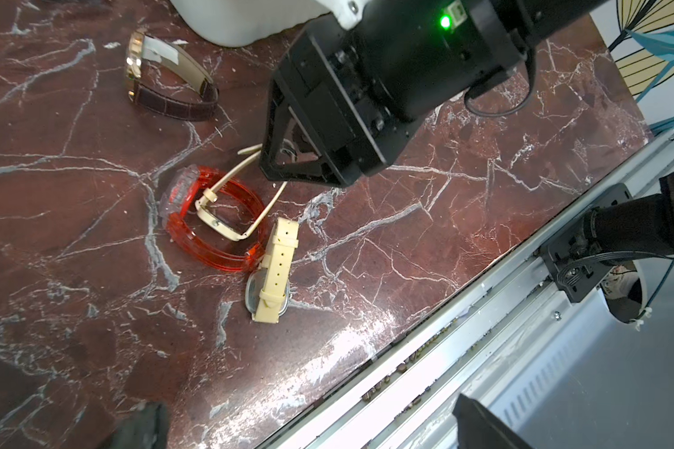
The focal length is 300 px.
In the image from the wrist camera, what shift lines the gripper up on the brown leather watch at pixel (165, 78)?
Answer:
11.7cm left, 9.0cm up
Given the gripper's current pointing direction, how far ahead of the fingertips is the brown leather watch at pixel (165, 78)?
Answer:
~21.1cm
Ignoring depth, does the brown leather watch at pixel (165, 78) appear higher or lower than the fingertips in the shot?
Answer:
higher
